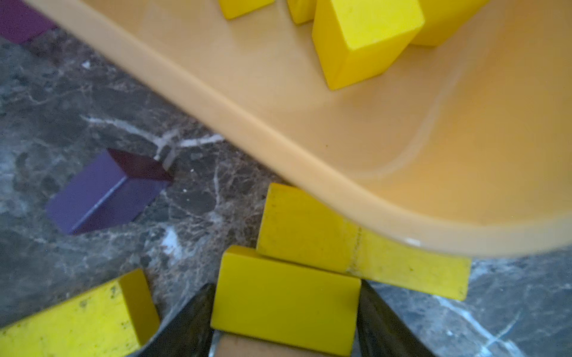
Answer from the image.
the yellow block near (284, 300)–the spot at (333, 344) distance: 1.1 in.
